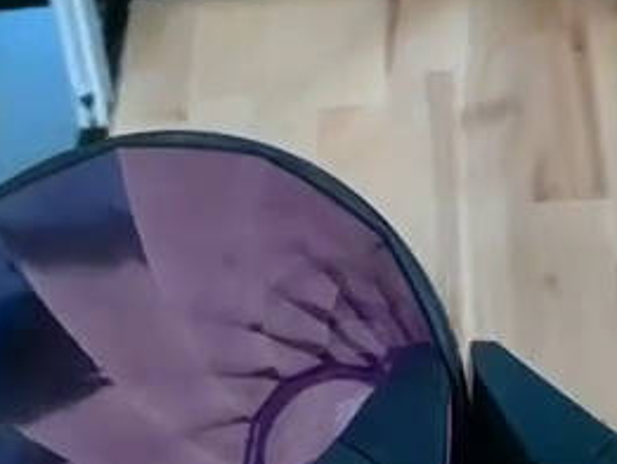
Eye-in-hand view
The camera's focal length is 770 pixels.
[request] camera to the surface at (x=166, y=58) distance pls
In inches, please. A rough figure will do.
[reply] 21 in
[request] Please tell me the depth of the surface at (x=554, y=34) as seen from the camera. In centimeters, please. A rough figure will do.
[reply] 48 cm
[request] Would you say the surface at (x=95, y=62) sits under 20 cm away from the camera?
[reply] no
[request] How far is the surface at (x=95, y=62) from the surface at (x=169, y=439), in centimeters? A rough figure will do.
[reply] 43 cm
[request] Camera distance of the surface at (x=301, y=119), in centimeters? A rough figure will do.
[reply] 50 cm
